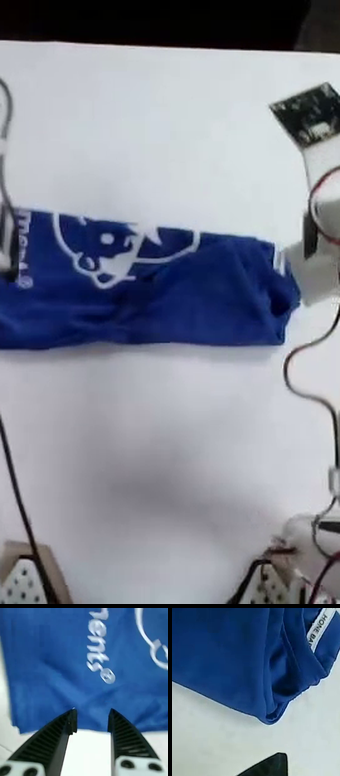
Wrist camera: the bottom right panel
Prompt: checking depth order, point (259, 655) or point (196, 716) nearer the camera?
(A) point (259, 655) (B) point (196, 716)
Response: A

Prompt: Tell me the distance between the camera and point (258, 729).
(A) 35.4 centimeters (B) 24.5 centimeters
Response: B

Prompt: At what distance from the camera does point (180, 641) appear?
(A) 5.1 centimeters (B) 22.0 centimeters (C) 2.4 centimeters (D) 10.6 centimeters
Response: B

Prompt: Find the real distance, not the image one, between point (300, 682) and point (331, 633).
(A) 8.4 centimeters (B) 4.1 centimeters (C) 17.1 centimeters
Response: B

Prompt: Find the distance between point (331, 633) and the camera.
(A) 22.1 centimeters (B) 108.6 centimeters (C) 37.5 centimeters (D) 63.9 centimeters
Response: A

Prompt: What's the depth to point (300, 682)?
(A) 21.9 centimeters (B) 13.3 centimeters (C) 36.1 centimeters (D) 8.1 centimeters
Response: A

Prompt: Along the viewing direction, how far away is point (252, 618)?
(A) 21.1 centimeters (B) 42.1 centimeters (C) 5.3 centimeters (D) 10.5 centimeters
Response: A

